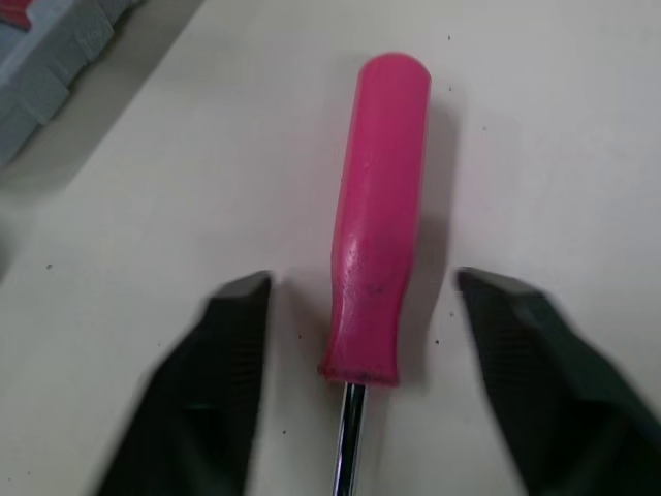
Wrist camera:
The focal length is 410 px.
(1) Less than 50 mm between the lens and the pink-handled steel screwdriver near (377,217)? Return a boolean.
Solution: False
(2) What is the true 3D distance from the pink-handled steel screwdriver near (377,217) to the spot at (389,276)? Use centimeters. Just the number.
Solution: 1.4
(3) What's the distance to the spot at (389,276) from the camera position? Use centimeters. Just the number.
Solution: 9.0
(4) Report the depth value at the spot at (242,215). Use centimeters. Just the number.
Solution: 11.0
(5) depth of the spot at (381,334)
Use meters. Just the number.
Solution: 0.087
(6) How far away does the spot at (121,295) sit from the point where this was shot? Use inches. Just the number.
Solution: 4.1
